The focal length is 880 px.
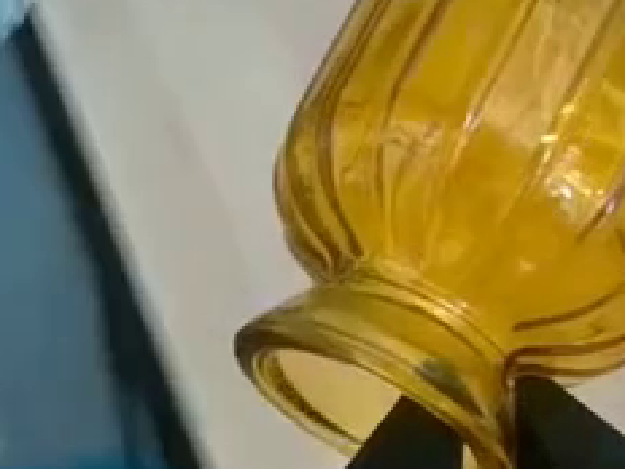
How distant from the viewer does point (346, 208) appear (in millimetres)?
105

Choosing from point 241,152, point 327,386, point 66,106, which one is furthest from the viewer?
point 66,106

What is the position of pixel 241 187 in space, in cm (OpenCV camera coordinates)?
(-2.7, -1.8, 34.4)

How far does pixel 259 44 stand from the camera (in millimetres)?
346

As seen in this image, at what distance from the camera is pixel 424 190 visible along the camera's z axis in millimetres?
101

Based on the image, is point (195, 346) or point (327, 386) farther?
point (195, 346)

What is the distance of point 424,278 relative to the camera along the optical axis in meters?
0.101

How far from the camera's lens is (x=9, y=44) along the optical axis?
1.452 feet

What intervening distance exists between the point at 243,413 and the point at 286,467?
0.027 meters

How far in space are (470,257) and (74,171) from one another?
330 millimetres

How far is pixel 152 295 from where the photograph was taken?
1.201ft

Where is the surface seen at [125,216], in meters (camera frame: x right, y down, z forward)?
(-0.078, -0.007, 0.380)

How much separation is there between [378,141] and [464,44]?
0.61 inches

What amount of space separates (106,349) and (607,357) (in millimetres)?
301

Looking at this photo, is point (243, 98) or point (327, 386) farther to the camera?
point (243, 98)

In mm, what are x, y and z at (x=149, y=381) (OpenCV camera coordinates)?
(-65, 60, 362)

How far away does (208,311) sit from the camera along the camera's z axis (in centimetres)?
34.7

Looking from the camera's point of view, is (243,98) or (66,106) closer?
(243,98)

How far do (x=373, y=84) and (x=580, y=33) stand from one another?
2.5 cm

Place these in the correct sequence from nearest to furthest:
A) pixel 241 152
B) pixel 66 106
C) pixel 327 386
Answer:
pixel 327 386, pixel 241 152, pixel 66 106

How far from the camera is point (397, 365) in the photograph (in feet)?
0.303

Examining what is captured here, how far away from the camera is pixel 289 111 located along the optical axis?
334 mm
